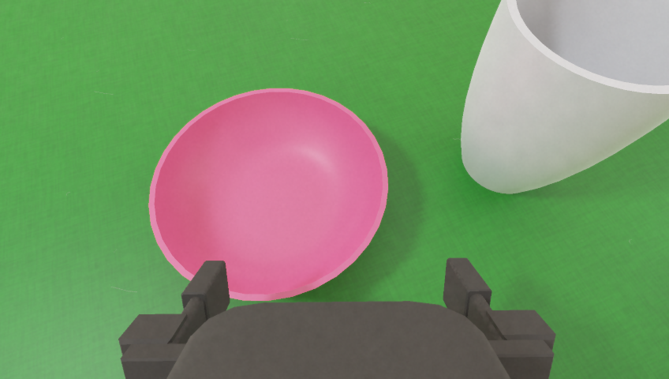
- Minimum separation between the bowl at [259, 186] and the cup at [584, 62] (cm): 5.1 cm
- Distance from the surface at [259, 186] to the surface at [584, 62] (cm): 20.7 cm
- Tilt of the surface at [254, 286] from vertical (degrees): 34°
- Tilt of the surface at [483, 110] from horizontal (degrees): 85°
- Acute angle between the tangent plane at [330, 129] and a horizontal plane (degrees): 52°
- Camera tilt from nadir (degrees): 27°
